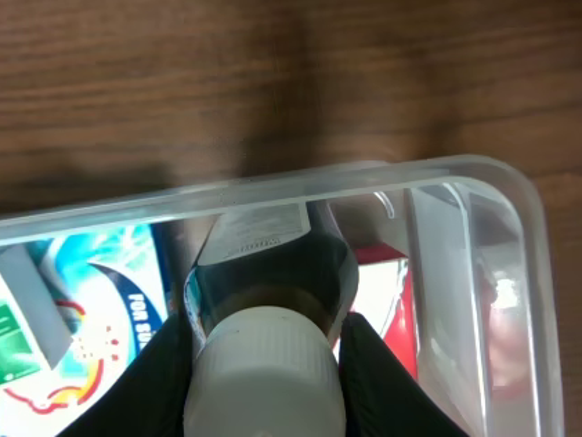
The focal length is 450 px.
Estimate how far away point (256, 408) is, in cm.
7.2
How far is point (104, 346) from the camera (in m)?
0.205
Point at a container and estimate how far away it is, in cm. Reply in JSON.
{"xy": [400, 215], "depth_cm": 22.0}
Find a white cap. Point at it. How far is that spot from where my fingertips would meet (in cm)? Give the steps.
Where the fingertips would meet: pixel (267, 351), depth ~ 9.5 cm
White cap: pixel (264, 387), depth ~ 7.3 cm
Forward = object depth - fingertip depth = 7.3 - 9.5 = -2.2 cm
Right of the fingertips ~ 0.0 cm
Down from the fingertips ~ -0.2 cm
Distance = sqrt(forward**2 + right**2 + down**2) = sqrt((-2.2)**2 + 0.0**2 + (-0.2)**2) = 2.2 cm
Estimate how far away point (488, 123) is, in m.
0.214
